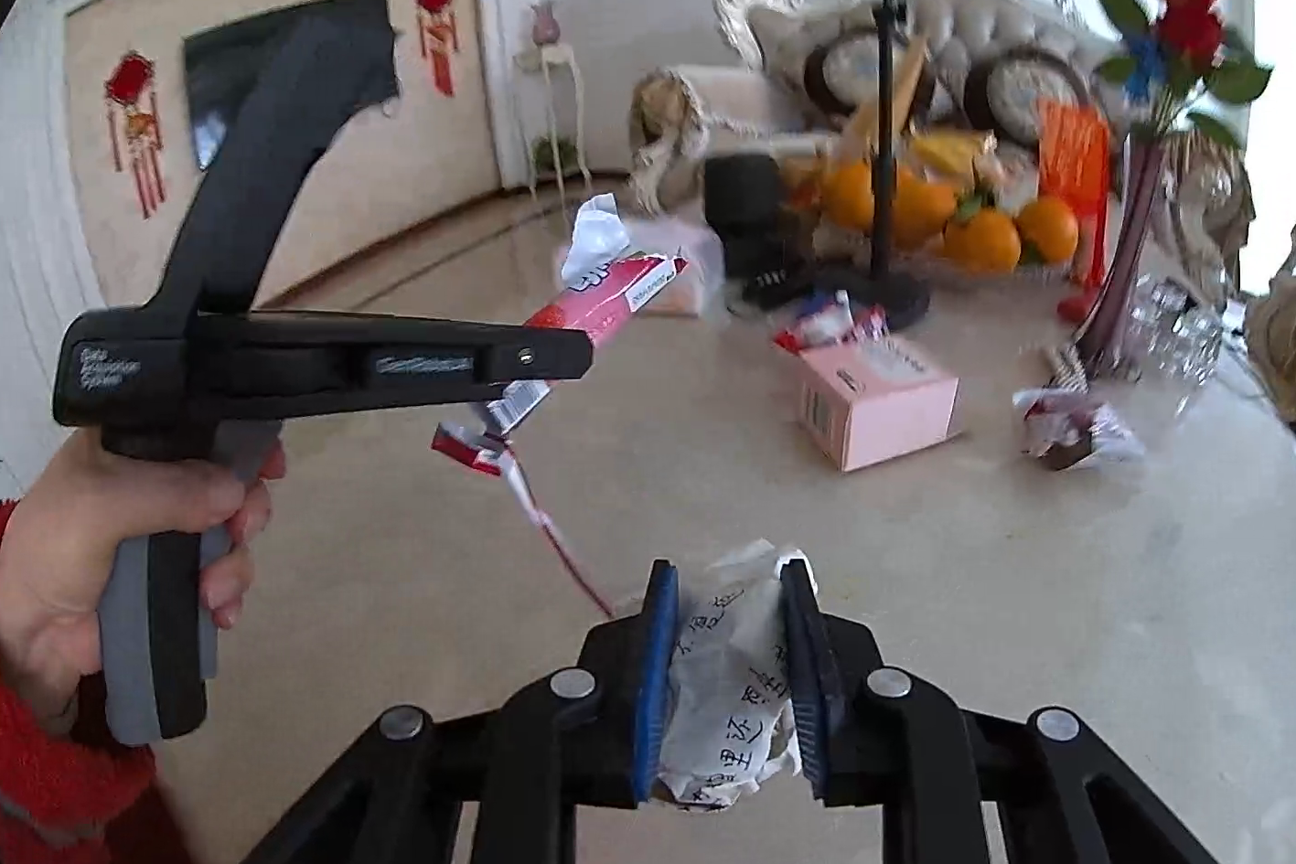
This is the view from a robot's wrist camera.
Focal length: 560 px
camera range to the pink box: 29 centimeters
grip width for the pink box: 9 centimeters
